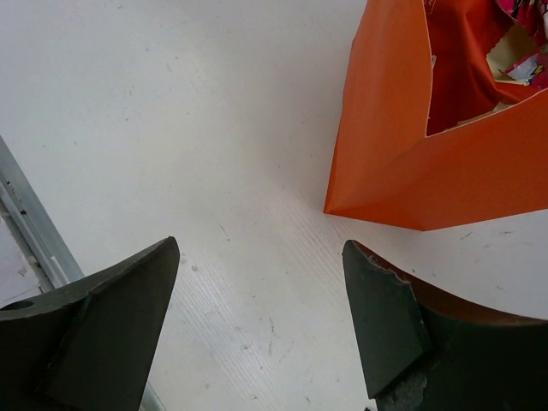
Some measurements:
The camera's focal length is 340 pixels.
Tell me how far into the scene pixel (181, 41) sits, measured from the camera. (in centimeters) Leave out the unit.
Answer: 39.9
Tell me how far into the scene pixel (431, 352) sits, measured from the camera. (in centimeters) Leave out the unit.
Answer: 6.8
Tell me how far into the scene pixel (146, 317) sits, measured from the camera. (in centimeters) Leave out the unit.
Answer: 11.3
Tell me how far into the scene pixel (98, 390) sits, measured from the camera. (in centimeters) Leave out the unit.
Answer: 8.4
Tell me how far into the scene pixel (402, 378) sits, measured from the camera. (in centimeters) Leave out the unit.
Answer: 8.3
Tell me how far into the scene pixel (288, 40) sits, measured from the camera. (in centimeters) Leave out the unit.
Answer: 39.4
